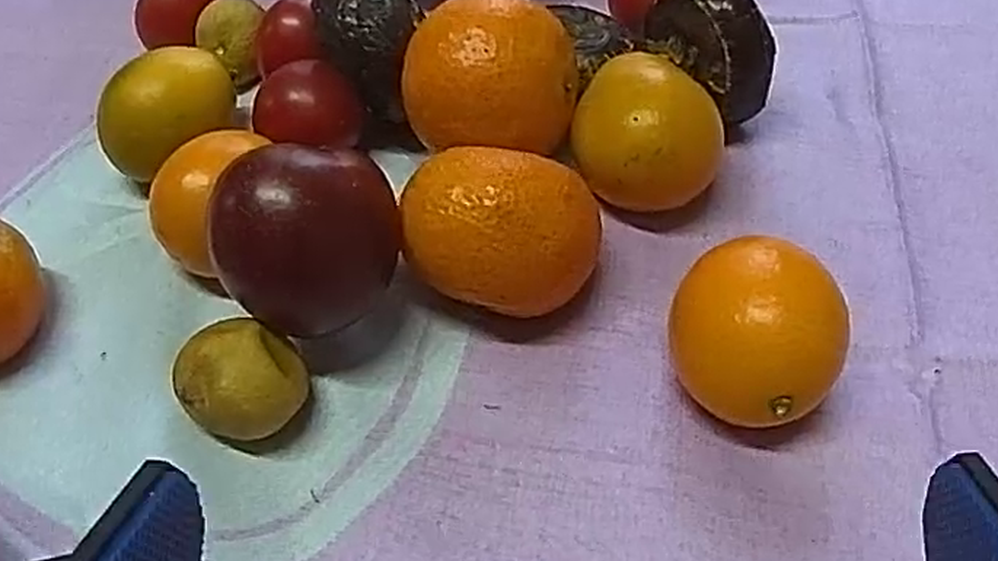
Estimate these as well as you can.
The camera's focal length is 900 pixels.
**Question:** The gripper's maximum opening is 5.7 cm. Is the orange seen at (501,229) too wide to go between the fingers?
**Answer:** no

**Question:** To get the dark fruit seen at (299,223) to the horizontal middle of the wrist-camera image, which way does it need to be moved sideways?
**Answer:** right

**Question:** From the camera's view, to reach the orange seen at (501,229), which way must the dark fruit seen at (299,223) travel horizontally?
**Answer:** right

**Question:** For grasp planning: is the width of the dark fruit seen at (299,223) less than 8 cm?
**Answer:** yes

